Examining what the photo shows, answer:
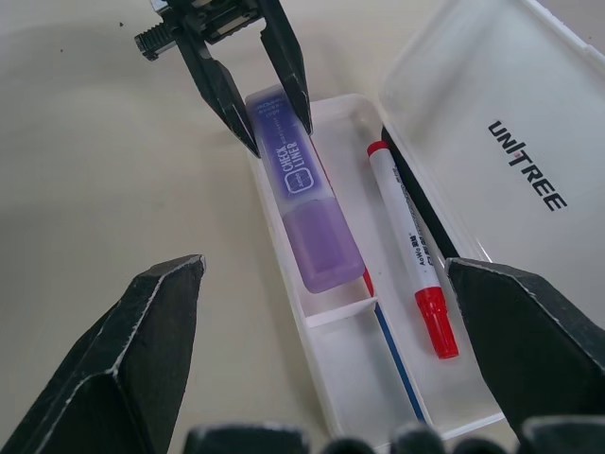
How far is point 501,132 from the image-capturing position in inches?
7.11

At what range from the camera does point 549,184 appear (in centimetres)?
16.2

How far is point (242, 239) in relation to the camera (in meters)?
0.209

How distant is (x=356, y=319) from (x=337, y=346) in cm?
1.7

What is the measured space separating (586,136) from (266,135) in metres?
0.137

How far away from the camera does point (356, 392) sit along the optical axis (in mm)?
169

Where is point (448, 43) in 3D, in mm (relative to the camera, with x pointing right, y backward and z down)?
(82, -204, -100)

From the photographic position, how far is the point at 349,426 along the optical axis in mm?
162

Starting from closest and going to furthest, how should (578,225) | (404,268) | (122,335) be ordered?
(122,335)
(578,225)
(404,268)

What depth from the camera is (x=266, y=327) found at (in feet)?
0.604

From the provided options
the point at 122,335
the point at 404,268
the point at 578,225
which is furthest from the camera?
the point at 404,268

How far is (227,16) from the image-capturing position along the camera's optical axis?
0.615 ft

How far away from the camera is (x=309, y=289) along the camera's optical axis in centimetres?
15.9

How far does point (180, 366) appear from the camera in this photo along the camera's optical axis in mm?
82

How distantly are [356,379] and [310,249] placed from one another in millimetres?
66

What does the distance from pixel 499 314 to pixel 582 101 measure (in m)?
0.125

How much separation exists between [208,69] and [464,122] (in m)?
0.134

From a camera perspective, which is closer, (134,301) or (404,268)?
(134,301)

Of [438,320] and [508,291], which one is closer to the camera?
[508,291]

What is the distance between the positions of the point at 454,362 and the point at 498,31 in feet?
0.526

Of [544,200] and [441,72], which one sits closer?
[544,200]

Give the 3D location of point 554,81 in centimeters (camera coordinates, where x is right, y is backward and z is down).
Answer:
(11.1, -16.2, -6.3)

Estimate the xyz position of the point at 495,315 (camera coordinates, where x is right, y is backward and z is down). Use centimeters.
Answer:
(4.3, -8.1, 1.9)
